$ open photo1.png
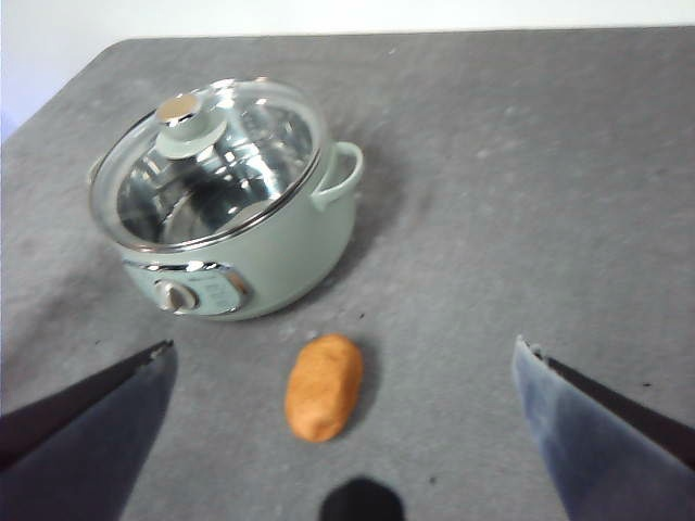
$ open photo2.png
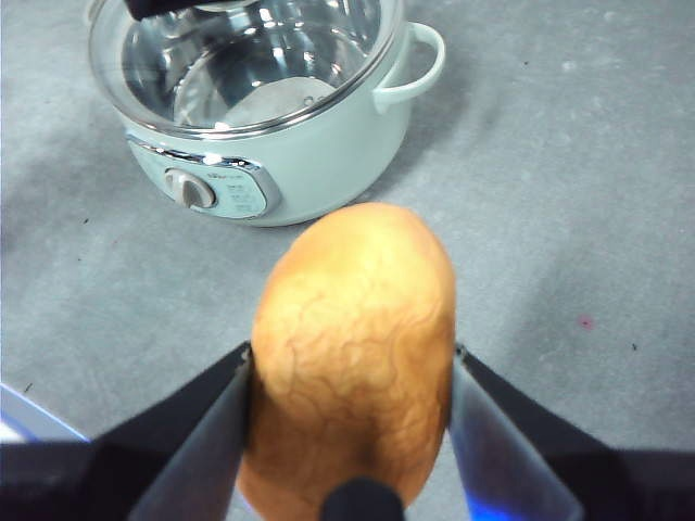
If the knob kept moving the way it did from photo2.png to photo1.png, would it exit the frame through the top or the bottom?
The bottom
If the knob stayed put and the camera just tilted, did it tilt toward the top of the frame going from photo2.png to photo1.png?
Yes
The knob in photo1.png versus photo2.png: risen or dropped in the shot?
Dropped
